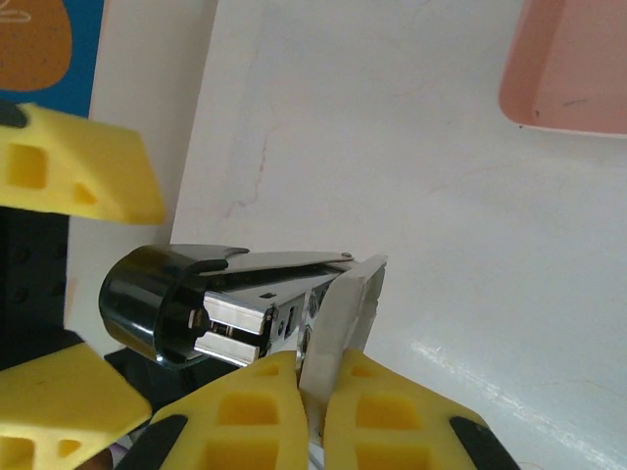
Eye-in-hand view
The spot at pixel 438,399 and the stapler @ 225,304: which is further from the camera?
The stapler @ 225,304, by depth.
The spot at pixel 580,66 and the spot at pixel 141,172: which is further from the camera?
The spot at pixel 580,66, by depth.
The spot at pixel 100,273 and the spot at pixel 216,327: which is further from the camera?
The spot at pixel 100,273, by depth.
